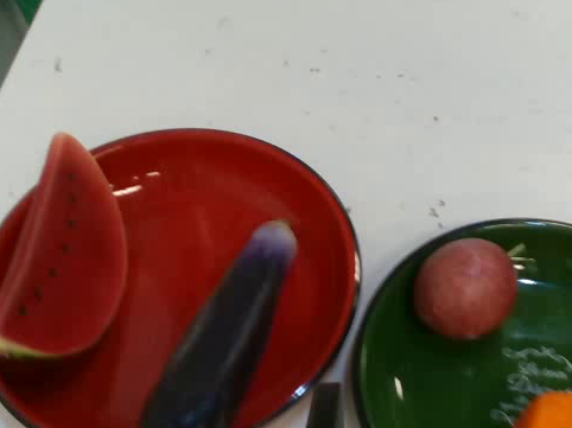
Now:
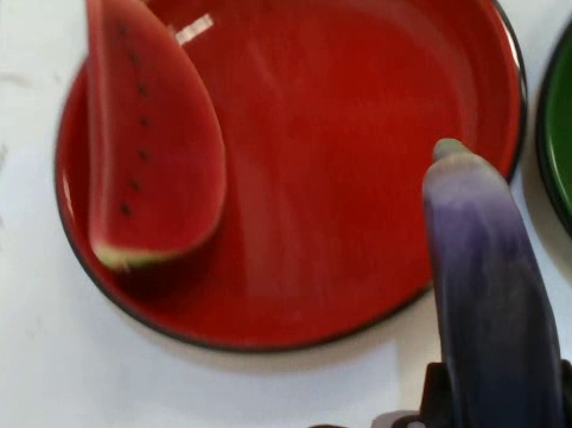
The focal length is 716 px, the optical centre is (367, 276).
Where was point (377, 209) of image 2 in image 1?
hidden
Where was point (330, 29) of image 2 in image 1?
[237, 218]
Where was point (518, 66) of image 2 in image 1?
[356, 280]
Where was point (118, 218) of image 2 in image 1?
[13, 315]
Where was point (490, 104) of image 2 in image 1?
[333, 306]
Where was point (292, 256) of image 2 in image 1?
[148, 382]
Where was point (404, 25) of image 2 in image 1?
[291, 232]
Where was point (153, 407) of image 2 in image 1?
out of view
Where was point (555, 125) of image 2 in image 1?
[373, 334]
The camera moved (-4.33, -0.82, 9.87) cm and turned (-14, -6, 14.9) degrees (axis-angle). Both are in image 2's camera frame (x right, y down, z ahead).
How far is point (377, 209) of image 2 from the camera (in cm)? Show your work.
In image 1: hidden, so can't triangulate
Depth by eye ≈ 37.0 cm
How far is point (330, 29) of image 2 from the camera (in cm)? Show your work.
In image 1: (237, 218)
Lens distortion: small
With the camera's turn undone = (237, 218) rotated by (14, 6, -14.9) degrees = (275, 66)
Shift in x = 275 - 330 = -55 px
Pixels from centre = 275 - 367 = -92 px
Depth = (focal length * move right - pixels from centre * move ahead) / shift = (716 * (-4.33) - (-92) * 9.87) / (-55) = (-3100.28 - (-908.04)) / (-55) = -2192.24 / (-55) = 39.9 cm
